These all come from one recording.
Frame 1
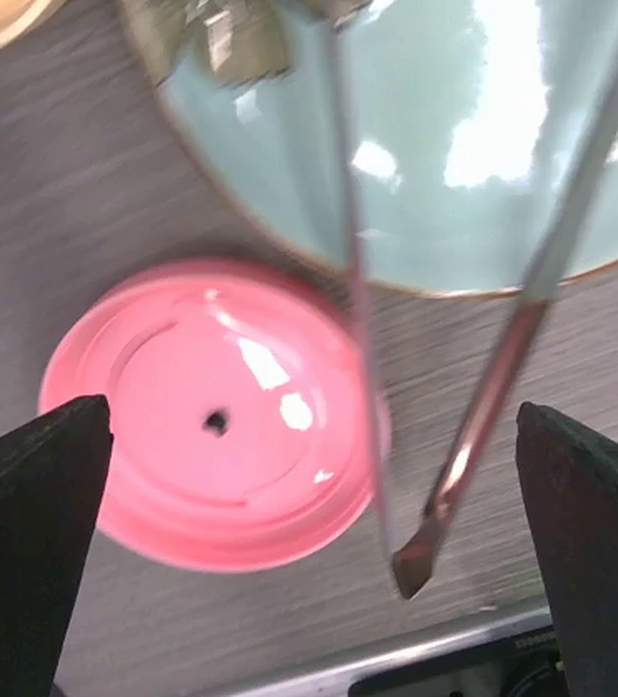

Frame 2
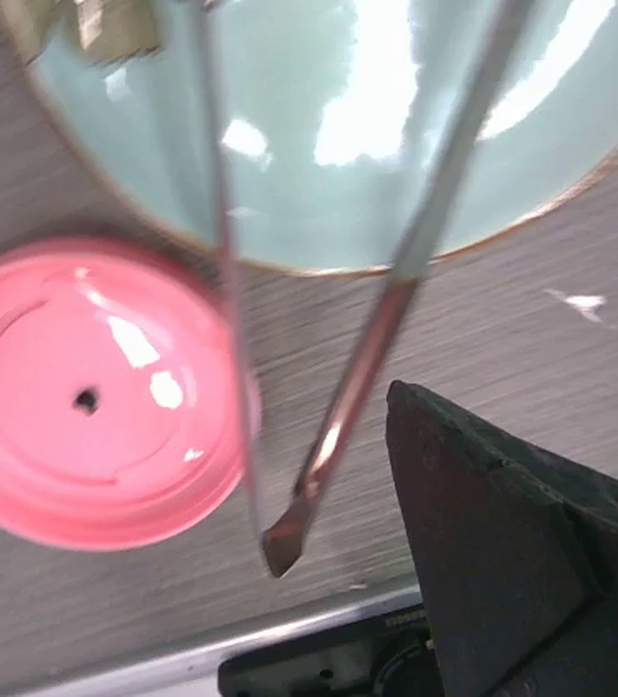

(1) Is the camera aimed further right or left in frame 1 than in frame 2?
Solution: Left.
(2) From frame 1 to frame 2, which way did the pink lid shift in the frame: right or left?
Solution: Left.
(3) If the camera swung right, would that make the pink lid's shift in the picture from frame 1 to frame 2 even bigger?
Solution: Yes.
